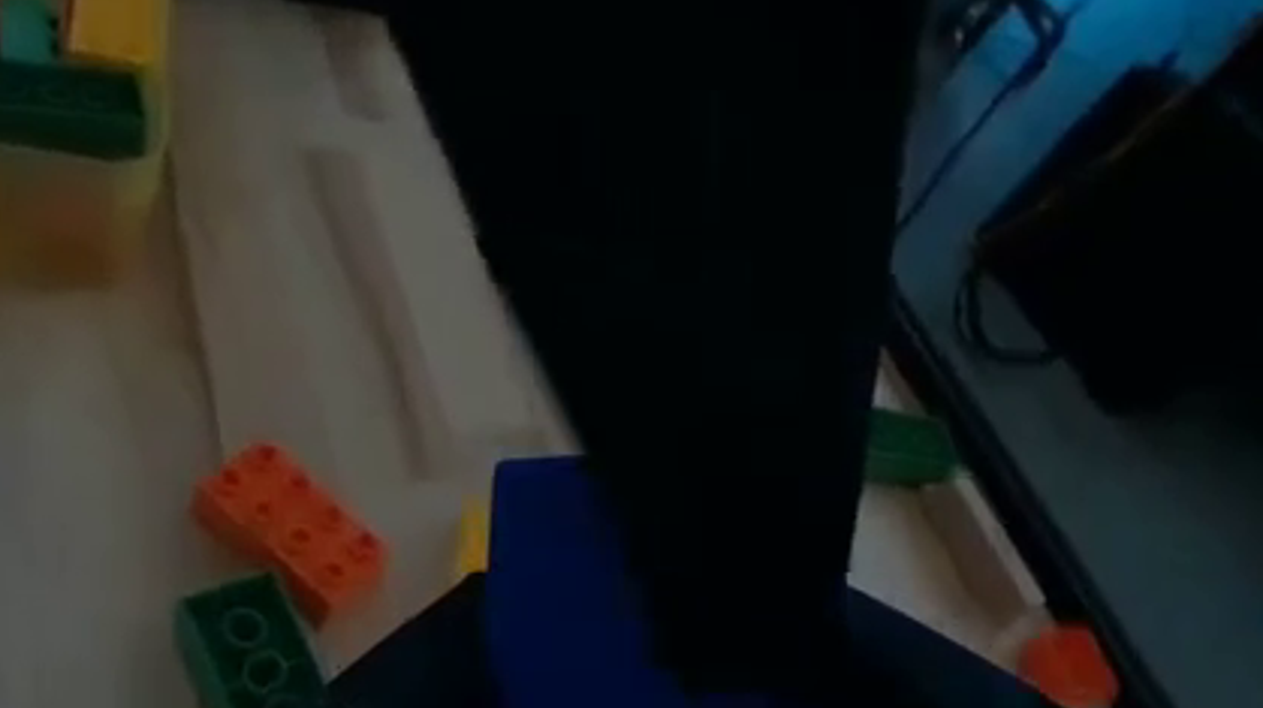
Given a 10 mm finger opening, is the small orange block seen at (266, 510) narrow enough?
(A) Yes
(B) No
(B) No

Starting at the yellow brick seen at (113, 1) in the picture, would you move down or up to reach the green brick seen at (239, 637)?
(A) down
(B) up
(A) down

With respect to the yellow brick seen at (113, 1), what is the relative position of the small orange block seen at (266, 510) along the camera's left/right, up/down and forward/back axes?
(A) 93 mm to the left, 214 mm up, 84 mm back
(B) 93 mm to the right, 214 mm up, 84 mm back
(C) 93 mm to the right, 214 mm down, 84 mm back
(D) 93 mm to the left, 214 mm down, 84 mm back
(C) 93 mm to the right, 214 mm down, 84 mm back

